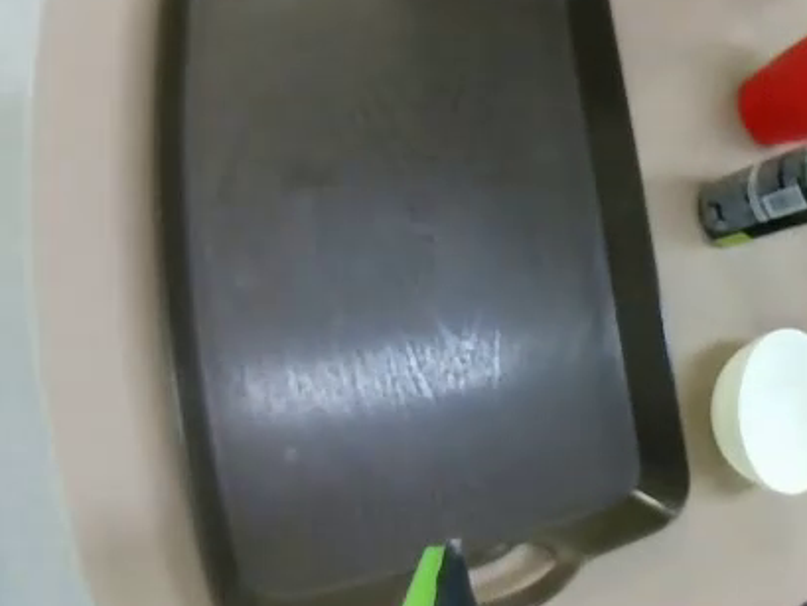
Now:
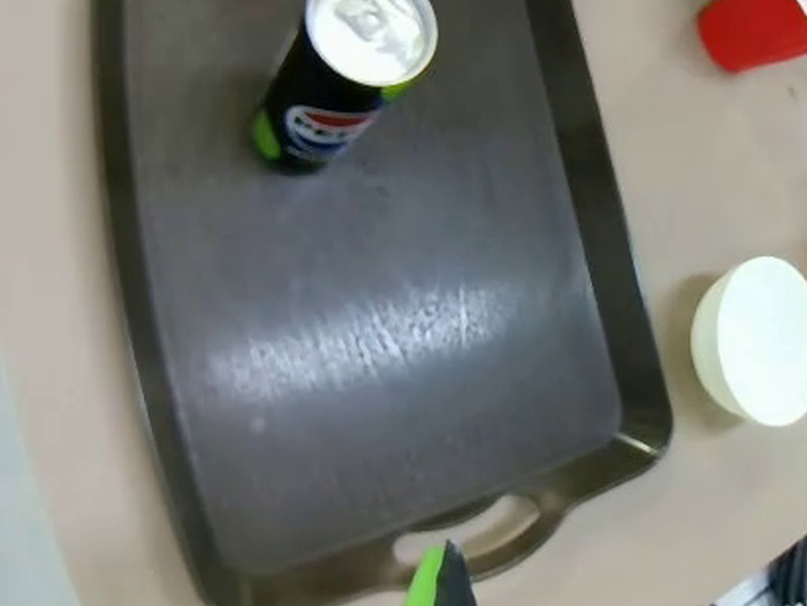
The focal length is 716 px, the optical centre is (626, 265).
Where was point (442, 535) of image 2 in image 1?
hidden
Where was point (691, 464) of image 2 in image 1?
[704, 526]
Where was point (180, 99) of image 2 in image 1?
[239, 130]
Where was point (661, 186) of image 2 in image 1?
[693, 254]
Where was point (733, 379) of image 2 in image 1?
[749, 446]
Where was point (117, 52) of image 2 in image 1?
[180, 76]
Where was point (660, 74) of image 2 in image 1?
[698, 144]
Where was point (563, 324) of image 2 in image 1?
[591, 382]
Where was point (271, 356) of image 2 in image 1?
[309, 389]
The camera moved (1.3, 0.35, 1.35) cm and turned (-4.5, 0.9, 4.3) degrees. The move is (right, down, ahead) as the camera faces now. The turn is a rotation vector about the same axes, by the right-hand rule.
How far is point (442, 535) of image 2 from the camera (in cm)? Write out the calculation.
Match in image 1: hidden, so can't triangulate
Depth ≈ 34.6 cm
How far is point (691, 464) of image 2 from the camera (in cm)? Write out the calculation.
Match in image 1: (704, 526)
Lens distortion: too large to triangulate
Depth ≈ 46.6 cm
